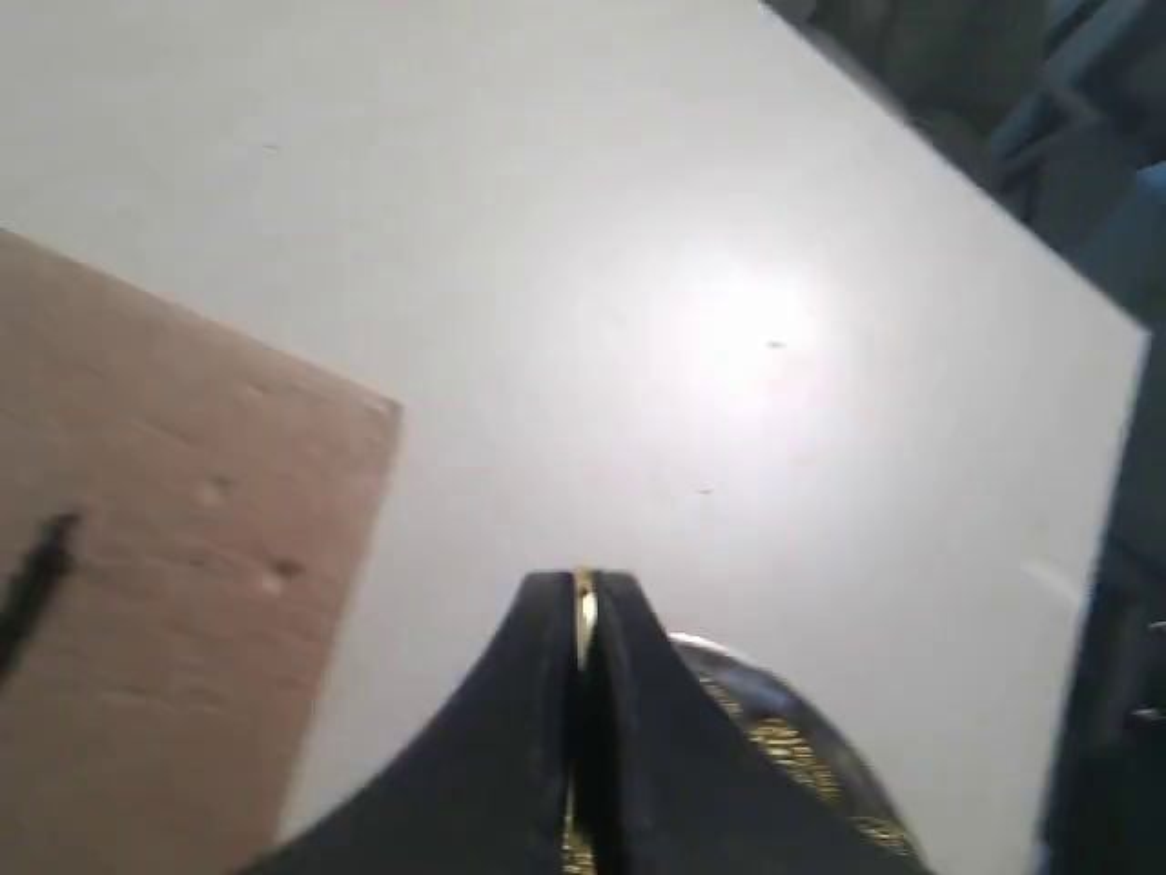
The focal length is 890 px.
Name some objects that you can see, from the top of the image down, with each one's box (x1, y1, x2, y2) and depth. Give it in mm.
1. wooden cutting board: [0, 232, 401, 875], 230 mm
2. metal bowl: [669, 633, 922, 862], 378 mm

